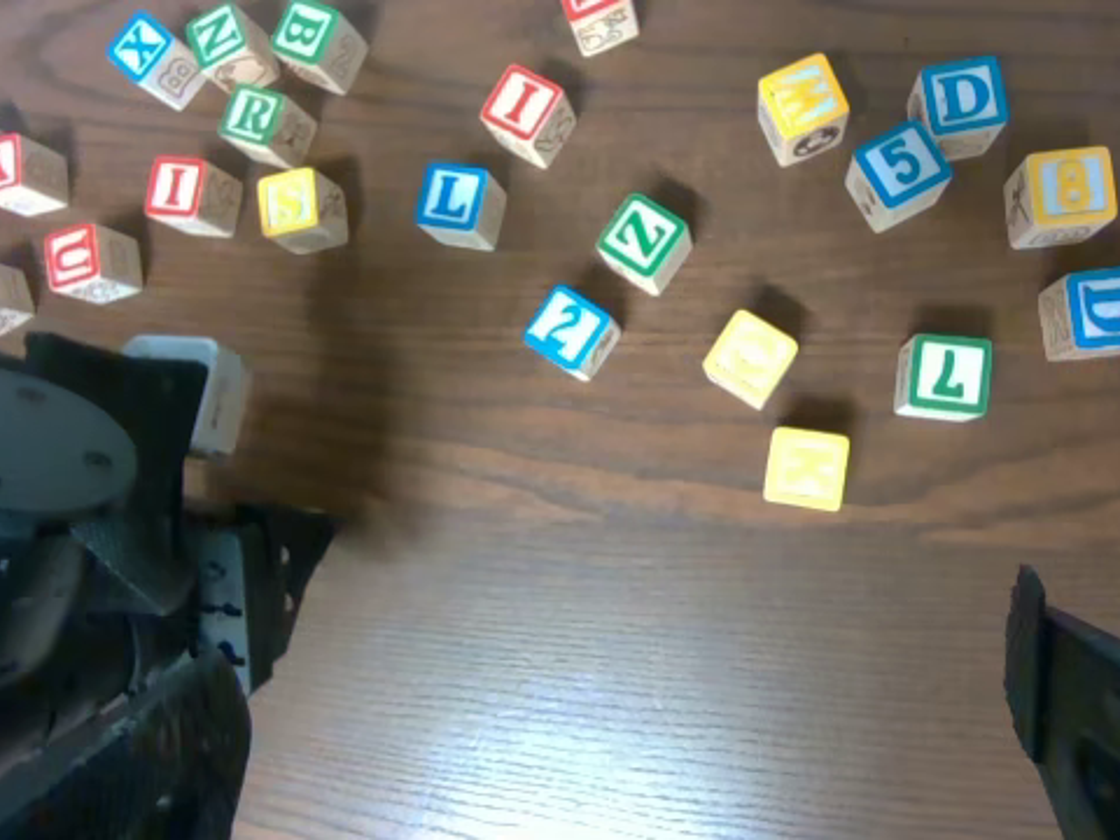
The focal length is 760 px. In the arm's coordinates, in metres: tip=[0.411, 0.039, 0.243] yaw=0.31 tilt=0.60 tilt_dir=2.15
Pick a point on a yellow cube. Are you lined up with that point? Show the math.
Yellow cube: at (803, 474)
Where the gripper would land if lowered straight down: (702, 573)
Gap right in the picture: about 0.043 m
Gap up in the picture: about 0.042 m
Picture right, in the arm's axes = (cos(yaw), sin(yaw)) = (cos(0.31), sin(0.31)) = (0.952, 0.305)
Picture up, in the arm's axes = (-sin(yaw), cos(yaw)) = (-0.305, 0.952)
Move = gap right * picture right + gap up * picture up = 0.043 * (0.952, 0.305) + 0.042 * (-0.305, 0.952) = (0.028, 0.053) m
Target = tip + move = (0.411, 0.039) + (0.028, 0.053) = (0.439, 0.092) m
Distance to move = sqrt(0.028^2 + 0.053^2) = 0.060 m
Lined up (within 0.02 m)? 0.060 >= 0.02, so no
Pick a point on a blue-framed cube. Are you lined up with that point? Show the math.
Blue-framed cube: at (460, 199)
Where the gripper would land if lowered straight down: (702, 573)
Gap right in the picture: about -0.105 m
Gap up in the picture: about 0.167 m
Picture right, in the arm's axes = (cos(yaw), sin(yaw)) = (cos(0.31), sin(0.31)) = (0.952, 0.305)
Picture up, in the arm's axes = (-sin(yaw), cos(yaw)) = (-0.305, 0.952)
Move = gap right * picture right + gap up * picture up = -0.105 * (0.952, 0.305) + 0.167 * (-0.305, 0.952) = (-0.151, 0.127) m
Target = tip + move = (0.411, 0.039) + (-0.151, 0.127) = (0.260, 0.166) m
Distance to move = sqrt((-0.151)^2 + 0.127^2) = 0.197 m
Lined up (within 0.02 m)? 0.197 >= 0.02, so no
